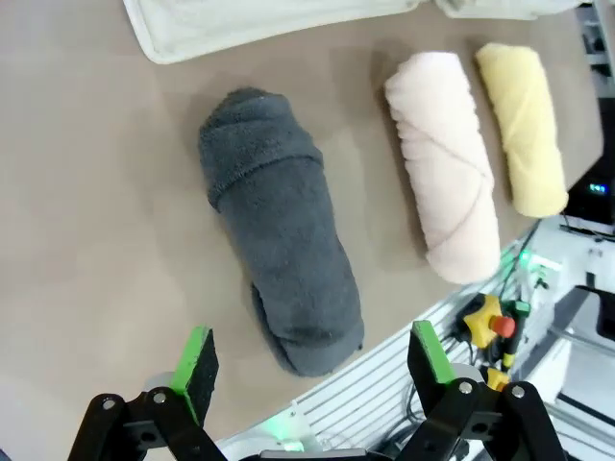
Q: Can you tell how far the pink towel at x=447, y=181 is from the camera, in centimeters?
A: 28.7 centimeters.
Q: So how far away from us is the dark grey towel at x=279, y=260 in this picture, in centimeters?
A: 21.4 centimeters.
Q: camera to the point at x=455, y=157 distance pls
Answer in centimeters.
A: 27.8 centimeters.
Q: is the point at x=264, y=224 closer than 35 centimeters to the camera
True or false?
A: True.
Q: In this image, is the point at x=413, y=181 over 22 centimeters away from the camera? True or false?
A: True.
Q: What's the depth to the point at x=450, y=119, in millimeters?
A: 269 millimeters.
